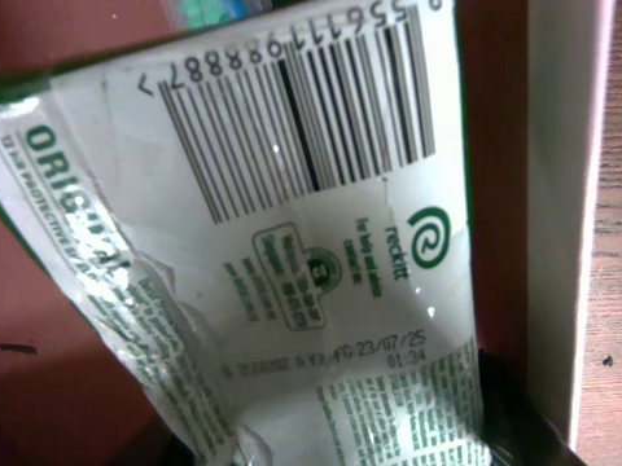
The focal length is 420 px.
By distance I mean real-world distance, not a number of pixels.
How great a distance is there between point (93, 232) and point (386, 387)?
1.74 inches

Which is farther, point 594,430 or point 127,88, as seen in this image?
point 594,430

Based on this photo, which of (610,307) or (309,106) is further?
(610,307)

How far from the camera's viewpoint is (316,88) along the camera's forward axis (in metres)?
0.04

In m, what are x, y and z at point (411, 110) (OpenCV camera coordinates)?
(0.011, -0.013, 0.044)

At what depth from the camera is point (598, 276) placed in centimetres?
16.9

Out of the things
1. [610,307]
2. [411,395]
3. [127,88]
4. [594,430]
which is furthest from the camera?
[594,430]

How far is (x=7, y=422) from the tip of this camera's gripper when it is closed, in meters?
0.17

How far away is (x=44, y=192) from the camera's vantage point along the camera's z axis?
0.04 m

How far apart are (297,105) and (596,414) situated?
0.781 feet

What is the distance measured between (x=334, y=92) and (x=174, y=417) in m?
0.05

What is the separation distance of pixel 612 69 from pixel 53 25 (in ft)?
0.56

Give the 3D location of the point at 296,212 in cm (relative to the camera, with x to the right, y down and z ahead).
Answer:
(-0.2, -0.2, 4.8)

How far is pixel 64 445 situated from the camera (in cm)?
19.3

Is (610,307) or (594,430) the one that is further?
(594,430)

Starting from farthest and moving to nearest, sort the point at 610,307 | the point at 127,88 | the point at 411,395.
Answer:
the point at 610,307 > the point at 411,395 > the point at 127,88

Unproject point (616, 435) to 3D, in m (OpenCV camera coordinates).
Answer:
(0.155, 0.103, 0.213)

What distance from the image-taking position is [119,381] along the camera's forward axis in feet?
0.58

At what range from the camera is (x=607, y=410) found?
0.20 m

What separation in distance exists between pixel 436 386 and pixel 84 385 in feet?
0.56

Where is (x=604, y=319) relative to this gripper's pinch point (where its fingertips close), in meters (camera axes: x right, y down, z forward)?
(0.126, 0.002, 0.083)

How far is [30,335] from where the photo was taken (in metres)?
0.17

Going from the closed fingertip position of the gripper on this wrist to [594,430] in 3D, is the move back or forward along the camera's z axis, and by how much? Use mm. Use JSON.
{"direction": "forward", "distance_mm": 115}

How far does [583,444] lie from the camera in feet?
0.70

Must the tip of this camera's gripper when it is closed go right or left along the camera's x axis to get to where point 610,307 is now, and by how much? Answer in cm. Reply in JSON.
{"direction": "right", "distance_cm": 12.7}

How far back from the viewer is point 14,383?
17.6 centimetres
